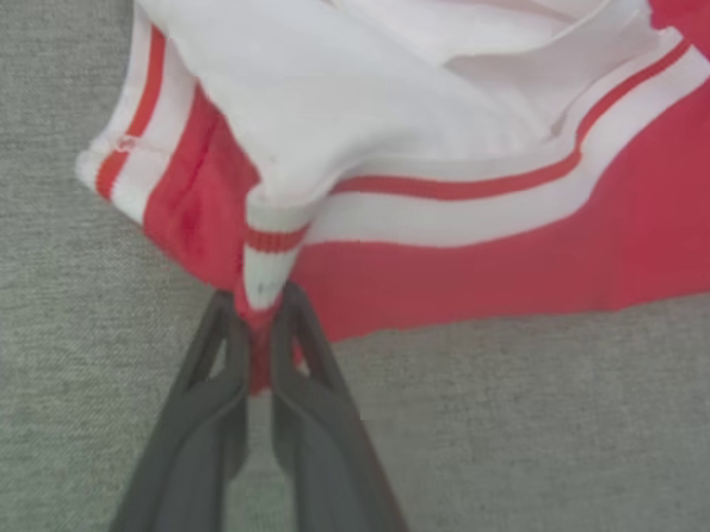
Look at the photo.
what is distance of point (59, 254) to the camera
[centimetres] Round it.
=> approx. 14 centimetres
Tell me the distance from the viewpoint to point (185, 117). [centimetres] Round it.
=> approx. 14 centimetres
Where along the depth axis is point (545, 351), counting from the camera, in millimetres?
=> approx. 163 millimetres
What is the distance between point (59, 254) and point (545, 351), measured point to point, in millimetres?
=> approx. 128 millimetres
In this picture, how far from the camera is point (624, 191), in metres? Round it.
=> approx. 0.17 metres
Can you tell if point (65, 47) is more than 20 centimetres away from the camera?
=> no
